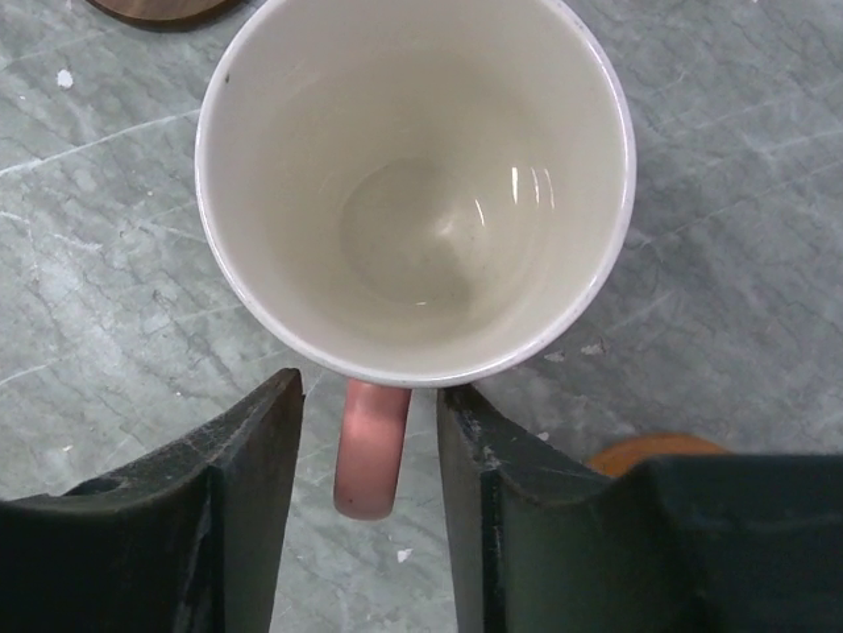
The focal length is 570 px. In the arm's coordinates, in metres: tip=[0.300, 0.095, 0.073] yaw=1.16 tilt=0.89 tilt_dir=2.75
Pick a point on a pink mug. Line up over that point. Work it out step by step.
Pink mug: pixel (416, 152)
Going straight down, the gripper lands at: (369, 385)
Gap right in the picture ≈ 0.014 m
Gap up in the picture ≈ 0.071 m
Picture right, in the arm's axes = (cos(yaw), sin(yaw)) = (cos(1.16), sin(1.16)) = (0.399, 0.917)
Picture up, in the arm's axes = (-sin(yaw), cos(yaw)) = (-0.917, 0.399)
Move = gap right * picture right + gap up * picture up = 0.014 * (0.399, 0.917) + 0.071 * (-0.917, 0.399) = (-0.060, 0.041) m
New position = tip + move = (0.300, 0.095) + (-0.060, 0.041) = (0.240, 0.136) m
Length of the move = sqrt((-0.060)^2 + 0.041^2) = 0.073 m
Lined up to begin with (within 0.02 m)? 0.073 >= 0.02, so no
